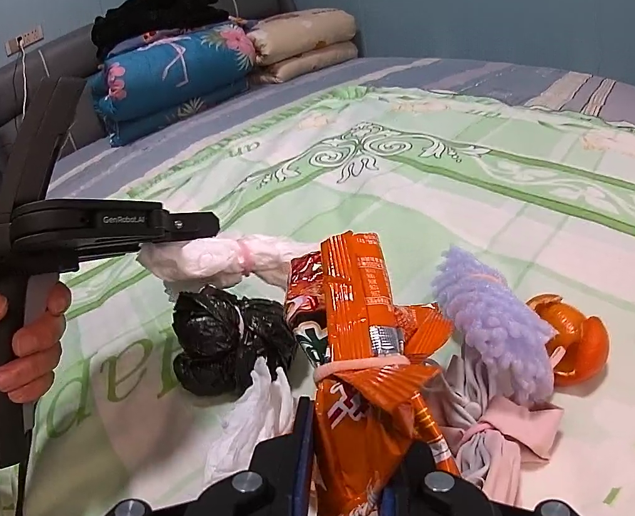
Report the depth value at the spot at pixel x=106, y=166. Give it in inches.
Roughly 44.0 in.
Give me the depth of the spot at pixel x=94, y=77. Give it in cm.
That's 133.5 cm.
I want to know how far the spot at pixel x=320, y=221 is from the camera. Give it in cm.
Somewhere near 39.1 cm.
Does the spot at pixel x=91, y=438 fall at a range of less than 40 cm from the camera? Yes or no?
Yes.
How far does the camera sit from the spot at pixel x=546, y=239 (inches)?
11.3 in, roughly.
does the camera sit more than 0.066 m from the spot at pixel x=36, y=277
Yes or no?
Yes.
